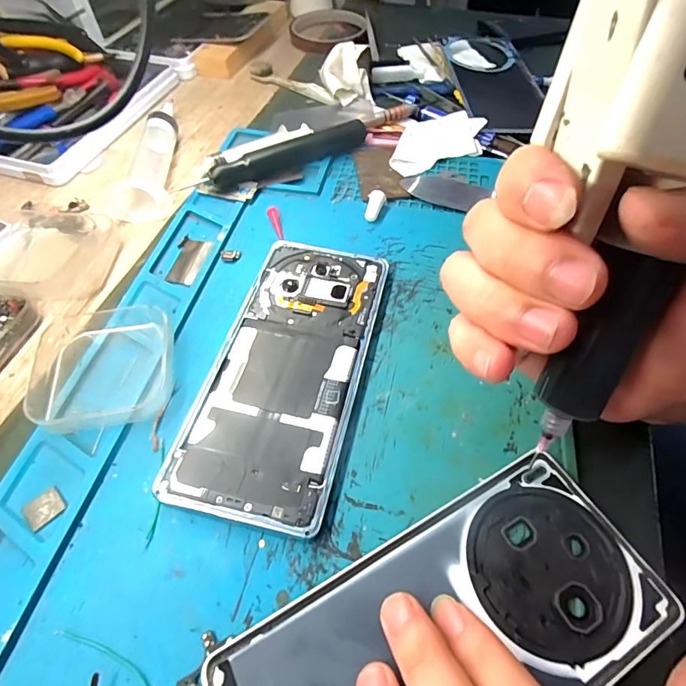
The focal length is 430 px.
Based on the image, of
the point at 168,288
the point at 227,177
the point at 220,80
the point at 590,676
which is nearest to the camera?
the point at 590,676

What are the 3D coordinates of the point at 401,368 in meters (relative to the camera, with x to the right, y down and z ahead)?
(0.031, 0.014, 0.226)

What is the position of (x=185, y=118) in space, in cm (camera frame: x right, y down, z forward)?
(-14.0, -19.9, 38.2)

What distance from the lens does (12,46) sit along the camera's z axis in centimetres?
38.3

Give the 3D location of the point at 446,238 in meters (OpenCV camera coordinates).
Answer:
(0.068, -0.069, 0.282)

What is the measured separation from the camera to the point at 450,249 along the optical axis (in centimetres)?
27.7

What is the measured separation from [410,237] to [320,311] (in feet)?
0.294

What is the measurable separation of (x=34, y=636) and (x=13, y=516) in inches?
1.89

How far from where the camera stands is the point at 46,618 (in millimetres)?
163

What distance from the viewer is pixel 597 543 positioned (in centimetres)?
17.1

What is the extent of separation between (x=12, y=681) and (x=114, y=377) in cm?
12.3

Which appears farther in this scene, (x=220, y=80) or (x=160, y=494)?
(x=220, y=80)

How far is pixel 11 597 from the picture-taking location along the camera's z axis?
16.4 cm

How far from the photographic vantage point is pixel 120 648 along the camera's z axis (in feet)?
0.516

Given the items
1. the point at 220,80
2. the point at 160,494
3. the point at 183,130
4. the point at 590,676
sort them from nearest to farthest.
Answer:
the point at 590,676
the point at 160,494
the point at 183,130
the point at 220,80

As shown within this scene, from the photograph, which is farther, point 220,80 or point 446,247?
point 220,80

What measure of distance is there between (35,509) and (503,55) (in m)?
0.499

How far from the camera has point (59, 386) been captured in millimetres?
216

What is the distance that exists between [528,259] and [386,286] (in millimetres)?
142

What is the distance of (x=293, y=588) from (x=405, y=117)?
1.120 feet

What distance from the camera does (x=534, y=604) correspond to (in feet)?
0.529

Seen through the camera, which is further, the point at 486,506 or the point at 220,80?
the point at 220,80

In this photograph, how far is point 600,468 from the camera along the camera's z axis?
0.198 metres
